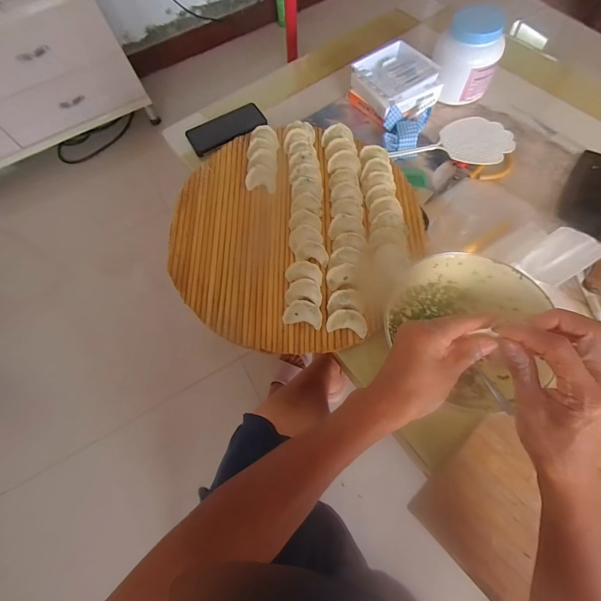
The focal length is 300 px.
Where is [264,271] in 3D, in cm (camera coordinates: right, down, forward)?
(-5.7, -4.7, 48.2)

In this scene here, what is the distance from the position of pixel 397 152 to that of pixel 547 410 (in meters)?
0.522

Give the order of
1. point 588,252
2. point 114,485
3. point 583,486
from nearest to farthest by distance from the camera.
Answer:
point 583,486
point 588,252
point 114,485

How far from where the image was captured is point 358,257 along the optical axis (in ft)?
1.509

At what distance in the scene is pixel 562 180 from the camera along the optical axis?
0.546 metres

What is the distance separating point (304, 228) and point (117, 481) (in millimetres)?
892

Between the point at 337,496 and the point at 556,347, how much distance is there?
2.452 feet

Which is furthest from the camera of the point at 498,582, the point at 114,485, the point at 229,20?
the point at 229,20

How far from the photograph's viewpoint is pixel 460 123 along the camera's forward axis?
0.601m

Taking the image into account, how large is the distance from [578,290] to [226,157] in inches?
24.58

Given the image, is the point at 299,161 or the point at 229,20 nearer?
the point at 299,161

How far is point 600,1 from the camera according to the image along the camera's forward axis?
1.410 meters

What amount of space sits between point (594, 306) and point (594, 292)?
21 millimetres

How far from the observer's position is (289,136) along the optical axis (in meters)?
0.548

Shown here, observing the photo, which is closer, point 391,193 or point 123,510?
point 391,193

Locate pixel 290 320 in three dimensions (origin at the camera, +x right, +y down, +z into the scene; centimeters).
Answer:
(-1.4, 3.0, 44.7)

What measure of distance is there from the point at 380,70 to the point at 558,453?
2.251 ft

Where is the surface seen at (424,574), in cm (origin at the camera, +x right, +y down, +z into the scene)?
(27.9, 61.8, 68.2)

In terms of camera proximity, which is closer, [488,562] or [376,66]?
[488,562]

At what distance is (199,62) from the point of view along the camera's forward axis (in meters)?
1.567

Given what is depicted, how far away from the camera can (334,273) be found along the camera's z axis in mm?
459

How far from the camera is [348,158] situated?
1.721ft

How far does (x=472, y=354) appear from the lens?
0.259m
